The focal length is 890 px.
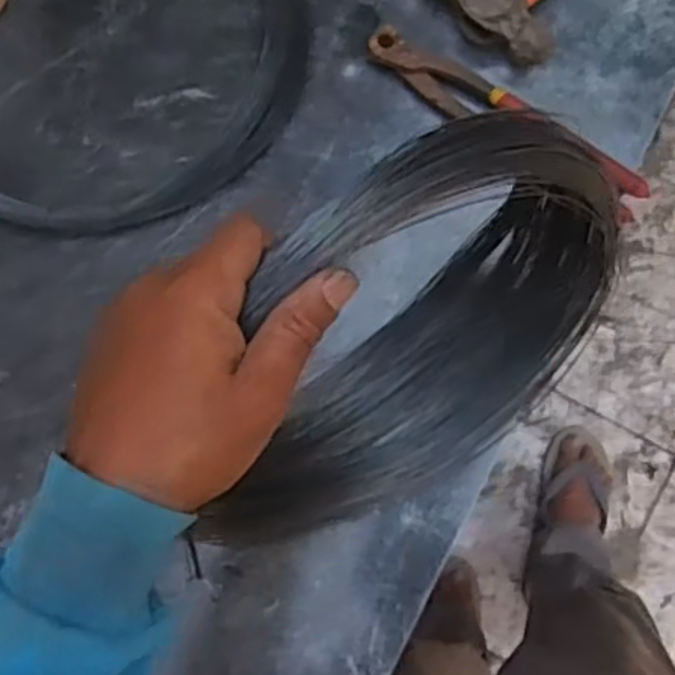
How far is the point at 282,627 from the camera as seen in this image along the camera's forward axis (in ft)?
1.919

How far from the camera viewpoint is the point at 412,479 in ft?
1.950

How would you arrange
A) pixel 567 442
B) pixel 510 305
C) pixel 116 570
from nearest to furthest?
pixel 116 570
pixel 510 305
pixel 567 442

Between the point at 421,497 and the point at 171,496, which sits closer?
the point at 171,496

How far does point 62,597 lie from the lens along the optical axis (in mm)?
308

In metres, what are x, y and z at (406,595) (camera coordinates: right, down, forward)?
(0.046, 0.170, 0.585)

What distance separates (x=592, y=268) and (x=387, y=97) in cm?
21.3

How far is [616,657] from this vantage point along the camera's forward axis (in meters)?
0.732

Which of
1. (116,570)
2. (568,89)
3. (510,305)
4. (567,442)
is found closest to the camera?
(116,570)

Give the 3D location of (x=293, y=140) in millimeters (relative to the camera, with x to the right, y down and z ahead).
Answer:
(-31, -140, 634)

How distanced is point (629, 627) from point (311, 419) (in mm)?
414

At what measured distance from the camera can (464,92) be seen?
2.024 feet

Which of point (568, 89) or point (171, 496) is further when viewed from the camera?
point (568, 89)

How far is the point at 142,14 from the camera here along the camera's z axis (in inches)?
26.16

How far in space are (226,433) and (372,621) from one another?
1.015 ft

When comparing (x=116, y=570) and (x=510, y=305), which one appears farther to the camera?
(x=510, y=305)

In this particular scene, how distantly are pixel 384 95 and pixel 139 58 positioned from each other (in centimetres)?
18.2

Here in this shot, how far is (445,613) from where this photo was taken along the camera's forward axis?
1.275 metres

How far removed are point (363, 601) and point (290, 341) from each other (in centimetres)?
30.6

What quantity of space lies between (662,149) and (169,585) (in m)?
1.125

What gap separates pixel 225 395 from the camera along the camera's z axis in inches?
12.58

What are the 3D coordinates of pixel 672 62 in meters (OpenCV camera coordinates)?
(0.243, -0.199, 0.620)

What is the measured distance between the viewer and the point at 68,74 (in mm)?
660
